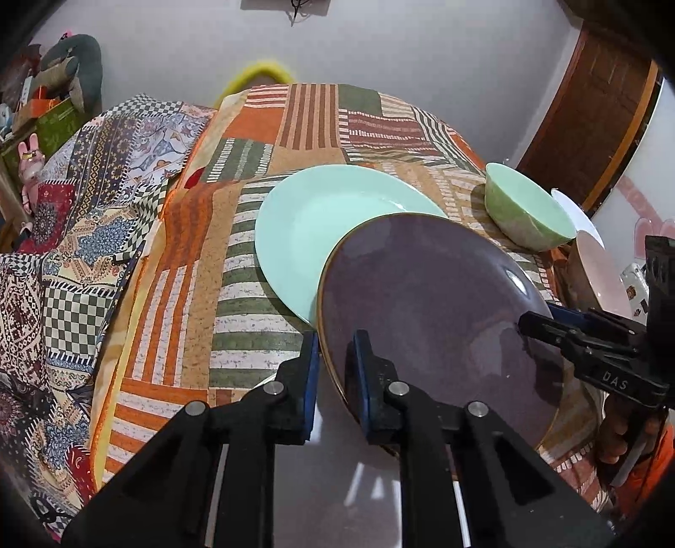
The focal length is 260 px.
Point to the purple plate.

(x=439, y=312)

